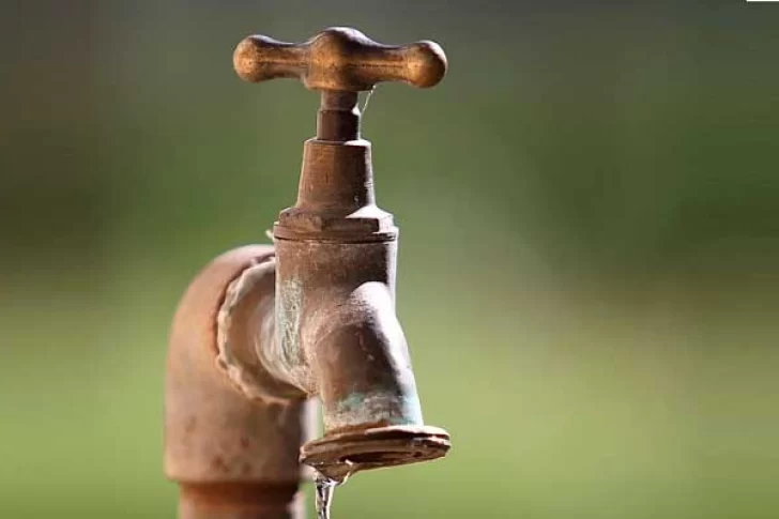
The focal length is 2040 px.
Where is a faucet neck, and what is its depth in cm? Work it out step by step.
Pixel: (336, 182)
Edge pixels: (334, 241), (339, 91)
Span in pixels = √((339 - 334)² + (241 - 91)²) = 150 px
Physical span ≈ 4.3 cm
Distance from the camera = focal length × physical span / span in pixels = 2040 × 4.3 / 150 = 58.5 cm
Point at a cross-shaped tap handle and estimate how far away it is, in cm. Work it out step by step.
Pixel: (340, 61)
Edge pixels: (233, 57), (445, 65)
Span in pixels = √((445 - 233)² + (65 - 57)²) = 212 px
Physical span ≈ 5.9 cm
Distance from the camera = focal length × physical span / span in pixels = 2040 × 5.9 / 212 = 56.8 cm
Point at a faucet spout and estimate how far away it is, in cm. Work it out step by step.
Pixel: (367, 391)
Edge pixels: (359, 288), (373, 468)
Span in pixels = √((373 - 359)² + (468 - 288)²) = 181 px
Physical span ≈ 4.8 cm
Distance from the camera = focal length × physical span / span in pixels = 2040 × 4.8 / 181 = 54.1 cm
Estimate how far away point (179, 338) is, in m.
0.675
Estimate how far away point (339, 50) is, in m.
0.568
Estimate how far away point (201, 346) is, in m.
0.665
